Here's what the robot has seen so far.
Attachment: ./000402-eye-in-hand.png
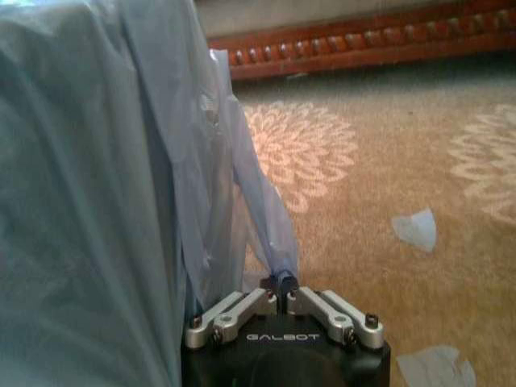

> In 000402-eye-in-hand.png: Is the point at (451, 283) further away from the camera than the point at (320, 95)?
nope
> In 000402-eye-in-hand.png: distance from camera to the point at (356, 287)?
~308 millimeters
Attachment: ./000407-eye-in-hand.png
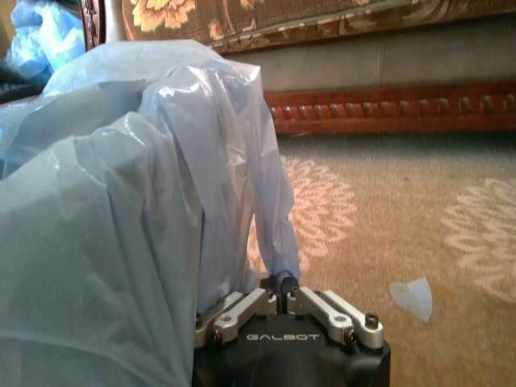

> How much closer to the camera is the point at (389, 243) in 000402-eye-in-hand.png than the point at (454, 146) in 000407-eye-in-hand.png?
350 millimeters
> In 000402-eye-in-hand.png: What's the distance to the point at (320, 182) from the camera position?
~463 millimeters
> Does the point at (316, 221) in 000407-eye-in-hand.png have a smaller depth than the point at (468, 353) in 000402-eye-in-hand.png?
nope
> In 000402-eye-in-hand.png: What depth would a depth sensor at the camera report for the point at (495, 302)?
~267 millimeters
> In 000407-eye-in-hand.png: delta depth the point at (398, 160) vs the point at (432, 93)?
~101 millimeters
